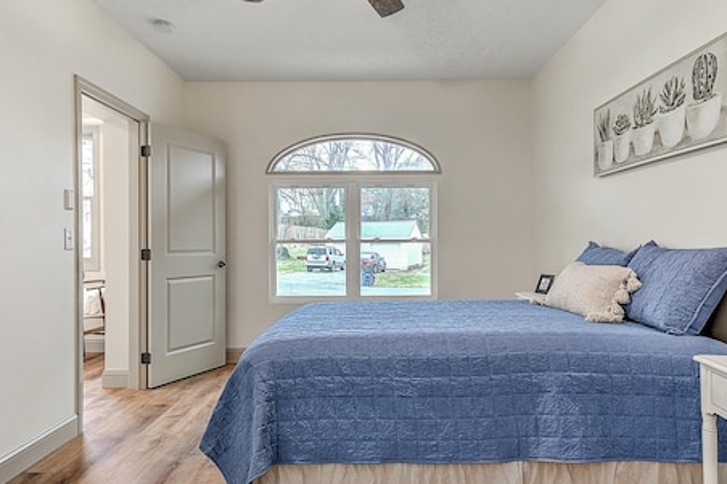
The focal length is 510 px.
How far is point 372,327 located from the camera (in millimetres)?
2150

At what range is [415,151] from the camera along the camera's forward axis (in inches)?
184

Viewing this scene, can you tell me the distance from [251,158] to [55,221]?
83.3 inches

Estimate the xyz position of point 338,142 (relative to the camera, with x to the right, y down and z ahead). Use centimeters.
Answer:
(-23, -93, 472)

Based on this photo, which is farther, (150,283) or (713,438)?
(150,283)

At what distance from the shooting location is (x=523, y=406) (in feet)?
5.93

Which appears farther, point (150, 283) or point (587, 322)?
point (150, 283)

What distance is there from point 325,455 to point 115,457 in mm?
1462

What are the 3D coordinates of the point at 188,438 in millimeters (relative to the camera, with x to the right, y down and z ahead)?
(-991, 1116, 2883)

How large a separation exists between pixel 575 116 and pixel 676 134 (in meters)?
1.31

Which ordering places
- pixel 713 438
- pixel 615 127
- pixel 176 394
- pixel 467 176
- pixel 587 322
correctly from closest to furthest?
pixel 713 438
pixel 587 322
pixel 615 127
pixel 176 394
pixel 467 176

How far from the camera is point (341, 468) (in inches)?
72.8

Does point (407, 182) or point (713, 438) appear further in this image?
point (407, 182)

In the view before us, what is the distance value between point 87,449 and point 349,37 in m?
3.07

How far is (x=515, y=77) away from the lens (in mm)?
4540

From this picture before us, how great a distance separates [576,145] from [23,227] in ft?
11.3

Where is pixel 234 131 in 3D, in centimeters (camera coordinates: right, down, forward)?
(-119, -102, 467)

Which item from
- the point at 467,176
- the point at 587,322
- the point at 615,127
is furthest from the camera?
the point at 467,176

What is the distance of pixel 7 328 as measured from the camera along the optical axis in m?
2.39

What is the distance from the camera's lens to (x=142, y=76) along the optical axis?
12.5 feet

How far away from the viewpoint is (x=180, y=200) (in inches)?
162

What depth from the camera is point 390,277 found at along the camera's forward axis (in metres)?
4.74

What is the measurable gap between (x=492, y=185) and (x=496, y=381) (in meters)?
3.07
